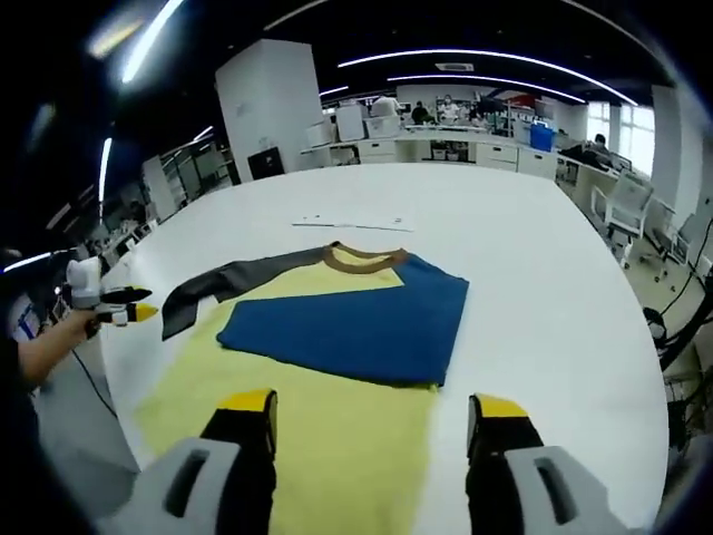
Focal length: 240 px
[INFO] closer to viewer pixel (x=276, y=166) vs pixel (x=446, y=249): Pixel (x=446, y=249)
[INFO] pixel (x=298, y=443) z distance from camera: 171 millimetres
[INFO] Euclidean pixel (x=459, y=275)–pixel (x=554, y=317): 147 millimetres
[INFO] measured depth of pixel (x=363, y=156): 2113 millimetres
[INFO] farther from camera (pixel (x=311, y=95) vs pixel (x=459, y=275)): Pixel (x=311, y=95)
[INFO] measured depth of pixel (x=554, y=317): 227 millimetres
[INFO] pixel (x=276, y=166) to pixel (x=363, y=156) dist: 1050 millimetres
